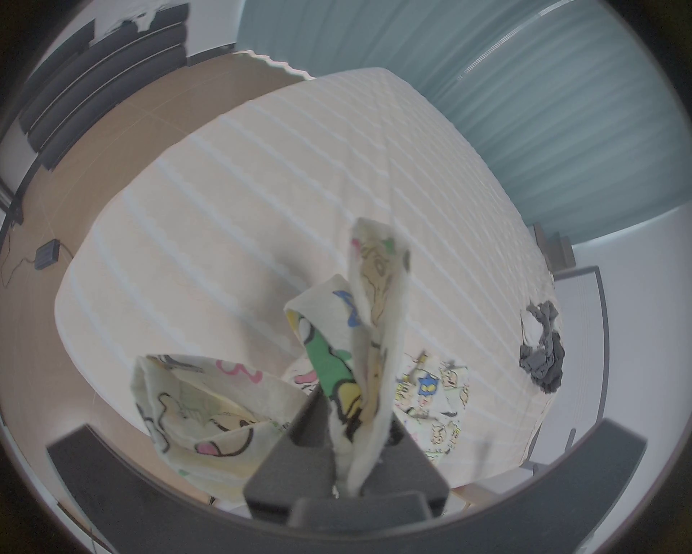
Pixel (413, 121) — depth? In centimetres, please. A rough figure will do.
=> 55 centimetres
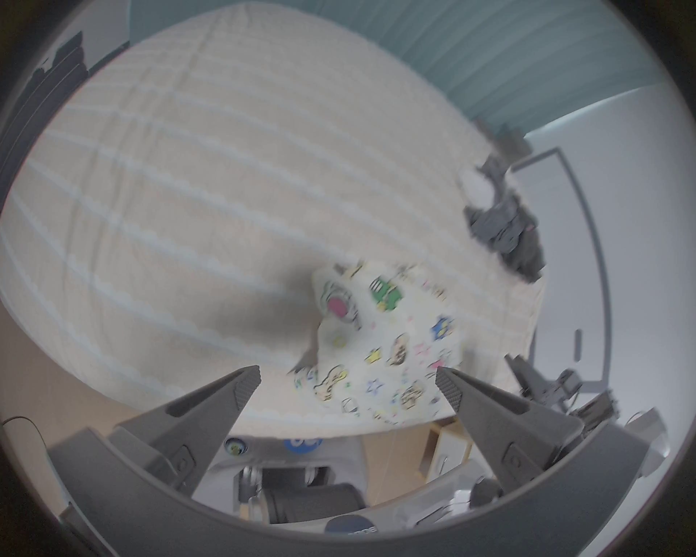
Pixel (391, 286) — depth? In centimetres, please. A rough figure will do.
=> 25 centimetres
